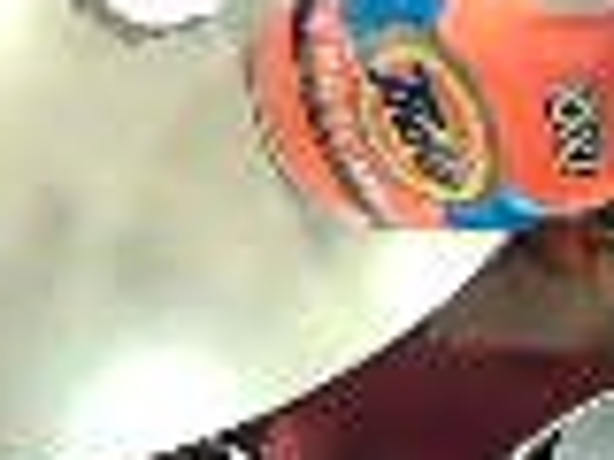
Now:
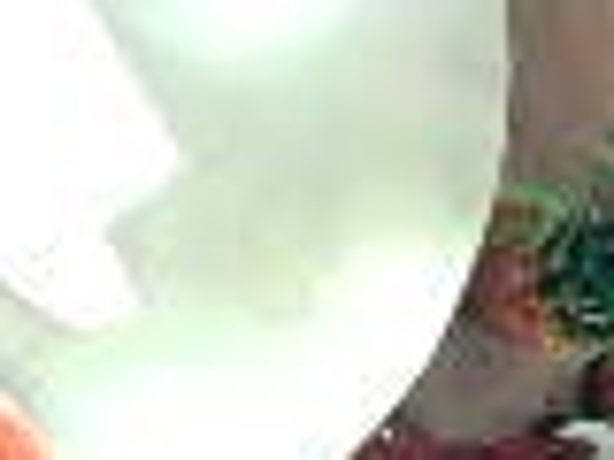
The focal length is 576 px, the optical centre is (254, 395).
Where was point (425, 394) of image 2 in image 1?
[466, 324]
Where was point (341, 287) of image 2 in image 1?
hidden
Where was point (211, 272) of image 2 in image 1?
hidden
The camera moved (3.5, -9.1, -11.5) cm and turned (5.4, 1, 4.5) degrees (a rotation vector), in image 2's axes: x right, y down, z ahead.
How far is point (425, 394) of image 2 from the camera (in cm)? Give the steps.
Match in image 1: (466, 324)
Lens distortion: too large to triangulate
Estimated depth: about 161.5 cm
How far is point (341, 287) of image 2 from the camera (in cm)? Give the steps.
Match in image 1: hidden, so can't triangulate
Estimated depth: about 45.3 cm
